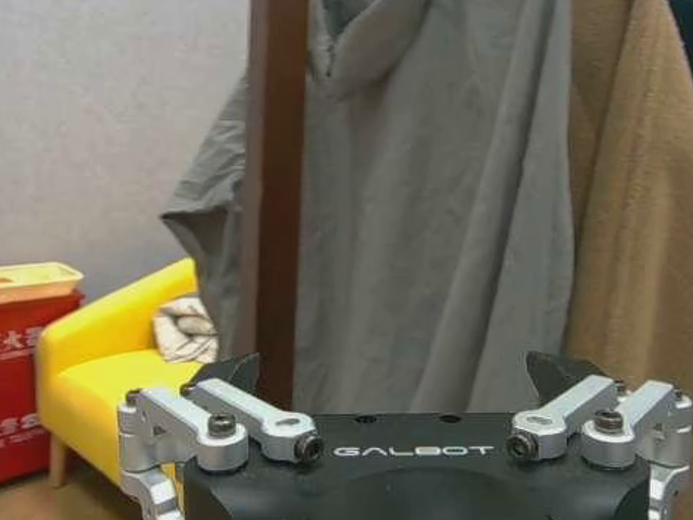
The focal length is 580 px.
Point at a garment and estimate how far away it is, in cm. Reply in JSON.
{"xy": [439, 238], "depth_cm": 39.6}
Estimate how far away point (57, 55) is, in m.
1.863
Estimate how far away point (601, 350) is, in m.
0.345
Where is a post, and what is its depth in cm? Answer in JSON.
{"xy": [276, 244], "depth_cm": 45.5}
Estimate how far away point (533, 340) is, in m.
0.330
